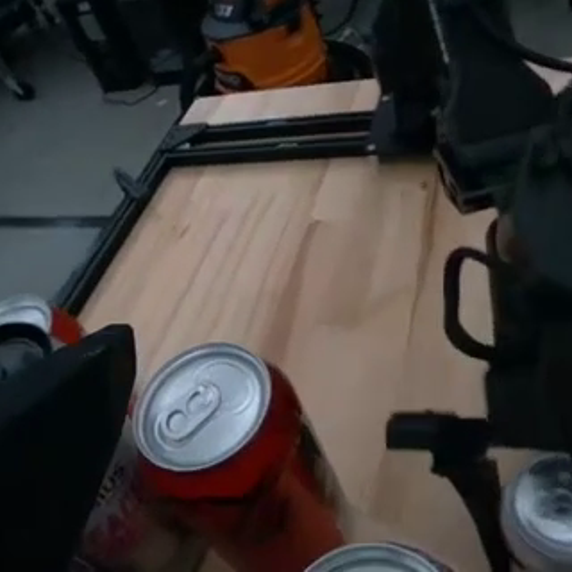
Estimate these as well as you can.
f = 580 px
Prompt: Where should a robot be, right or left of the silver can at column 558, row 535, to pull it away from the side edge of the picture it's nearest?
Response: left

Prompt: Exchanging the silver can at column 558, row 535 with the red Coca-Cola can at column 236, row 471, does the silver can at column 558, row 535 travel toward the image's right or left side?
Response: left

